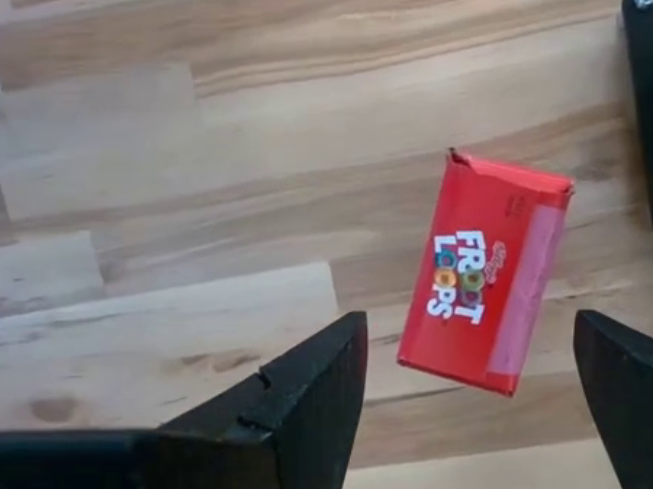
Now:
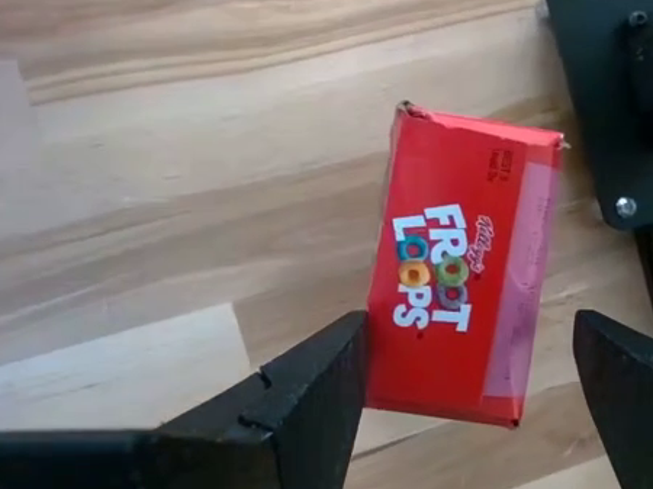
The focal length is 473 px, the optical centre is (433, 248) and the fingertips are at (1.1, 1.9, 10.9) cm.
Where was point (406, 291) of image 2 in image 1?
[438, 290]
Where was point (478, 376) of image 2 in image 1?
[484, 357]
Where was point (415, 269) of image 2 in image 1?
[446, 274]
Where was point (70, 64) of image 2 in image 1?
[223, 66]
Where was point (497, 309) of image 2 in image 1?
[502, 311]
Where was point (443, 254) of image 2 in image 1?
[466, 267]
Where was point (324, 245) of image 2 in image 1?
[403, 223]
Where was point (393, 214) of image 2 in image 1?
[435, 232]
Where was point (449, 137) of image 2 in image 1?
[479, 181]
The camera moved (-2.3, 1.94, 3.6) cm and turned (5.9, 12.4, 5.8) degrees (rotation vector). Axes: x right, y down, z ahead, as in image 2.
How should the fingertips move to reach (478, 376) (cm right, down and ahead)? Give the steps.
Same point in image 1: (484, 357)
Lens distortion: small
With the camera's turn undone = (484, 357) rotated by (-5.9, -12.4, -5.8) degrees = (395, 409)
Parallax in x = 395 - 478 = -83 px
Pixels from centre = 395 - 433 = -38 px
Depth = (focal length * move right - pixels from centre * move ahead) / parallax = (473 * (-2.3) - (-38) * 3.6) / (-83) = (-1087.9 - (-136.8)) / (-83) = -951.1 / (-83) = 11.5 cm
Right of the camera = (x - centre x) * depth / focal length = (478 - 433) * 11.5 / 473 = 1.1 cm
Down from the camera = (y - centre y) * depth / focal length = (376 - 248) * 11.5 / 473 = 3.1 cm
From the fingertips = (right, down, depth) - fingertips = (1.1, 3.1, 11.5) - (1.1, 1.9, 10.9) = (0.0, 1.2, 0.6) cm
Is that point where the fingertips would close? maybe
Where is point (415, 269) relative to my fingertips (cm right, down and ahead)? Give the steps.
Same point in image 1: (446, 274)
Lens distortion: small
With the camera's turn undone = (446, 274) rotated by (-5.9, -12.4, -5.8) degrees = (347, 328)
Parallax in x = 347 - 415 = -68 px
Pixels from centre = 347 - 433 = -86 px
Depth = (focal length * move right - pixels from centre * move ahead) / parallax = (473 * (-2.3) - (-86) * 3.6) / (-68) = (-1087.9 - (-309.6)) / (-68) = -778.3 / (-68) = 11.4 cm
Right of the camera = (x - centre x) * depth / focal length = (415 - 433) * 11.4 / 473 = -0.4 cm
Down from the camera = (y - centre y) * depth / focal length = (269 - 248) * 11.4 / 473 = 0.5 cm
From the fingertips = (right, down, depth) - fingertips = (-0.4, 0.5, 11.4) - (1.1, 1.9, 10.9) = (-1.5, -1.4, 0.5) cm
Is that point where the fingertips would close? maybe
